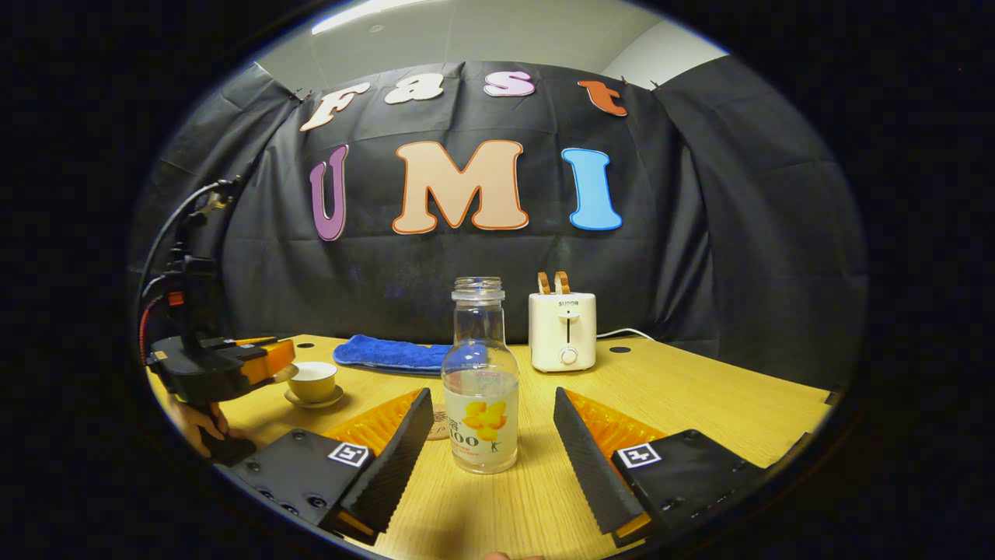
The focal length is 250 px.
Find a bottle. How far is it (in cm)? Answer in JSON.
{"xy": [480, 381], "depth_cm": 17.5}
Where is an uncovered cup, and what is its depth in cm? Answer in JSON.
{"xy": [313, 379], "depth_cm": 25.5}
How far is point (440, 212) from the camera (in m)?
0.677
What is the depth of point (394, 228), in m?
0.678
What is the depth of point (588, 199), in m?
0.692
